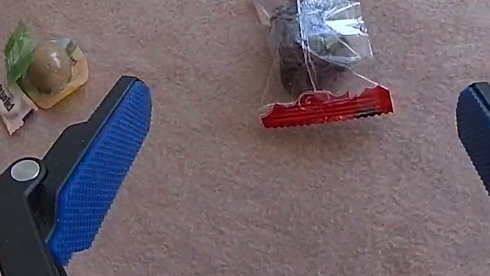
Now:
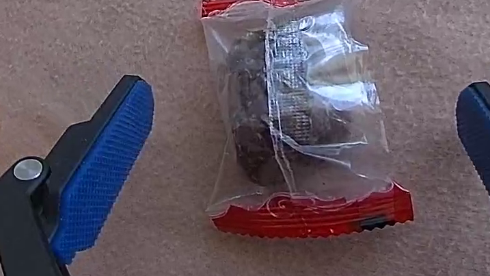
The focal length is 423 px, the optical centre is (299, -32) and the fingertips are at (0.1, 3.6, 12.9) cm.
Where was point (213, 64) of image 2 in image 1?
[261, 24]
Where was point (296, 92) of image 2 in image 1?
[317, 26]
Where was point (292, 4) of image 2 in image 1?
out of view
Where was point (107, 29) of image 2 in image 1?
[181, 8]
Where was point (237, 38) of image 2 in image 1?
[277, 6]
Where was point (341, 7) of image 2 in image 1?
out of view
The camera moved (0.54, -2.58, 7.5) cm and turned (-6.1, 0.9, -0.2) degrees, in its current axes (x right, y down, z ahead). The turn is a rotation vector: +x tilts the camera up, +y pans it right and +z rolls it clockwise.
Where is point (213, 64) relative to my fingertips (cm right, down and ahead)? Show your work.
Match in image 1: (261, 24)
Lens distortion: small
Without the rotation = (261, 24) rotated by (6.1, -0.9, 0.2) degrees = (255, -21)
Shift in y = -21 - 64 = -85 px
Pixels from centre = -21 - (-32) = 11 px
Depth = (focal length * move down - pixels from centre * move ahead) / shift = (423 * (-2.58) - 11 * 7.5) / (-85) = (-1091.34 - 82.5) / (-85) = -1173.84 / (-85) = 13.8 cm
Right of the camera = (x - centre x) * depth / focal length = (213 - 299) * 13.8 / 423 = -2.8 cm
Down from the camera = (y - centre y) * depth / focal length = (64 - (-32)) * 13.8 / 423 = 3.1 cm
From the fingertips = (right, down, depth) - fingertips = (-2.8, 3.1, 13.8) - (0.1, 3.6, 12.9) = (-2.9, -0.5, 0.9) cm
Between the fingers? maybe
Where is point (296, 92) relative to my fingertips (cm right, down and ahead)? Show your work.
Match in image 1: (317, 26)
Lens distortion: small
Without the rotation = (317, 26) rotated by (6.1, -0.9, 0.2) degrees = (310, -19)
Shift in y = -19 - 92 = -111 px
Pixels from centre = -19 - (-32) = 13 px
Depth = (focal length * move down - pixels from centre * move ahead) / shift = (423 * (-2.58) - 13 * 7.5) / (-111) = (-1091.34 - 97.5) / (-111) = -1188.84 / (-111) = 10.7 cm
Right of the camera = (x - centre x) * depth / focal length = (296 - 299) * 10.7 / 423 = -0.1 cm
Down from the camera = (y - centre y) * depth / focal length = (92 - (-32)) * 10.7 / 423 = 3.1 cm
From the fingertips = (right, down, depth) - fingertips = (-0.1, 3.1, 10.7) - (0.1, 3.6, 12.9) = (-0.2, -0.5, -2.2) cm
Between the fingers? yes
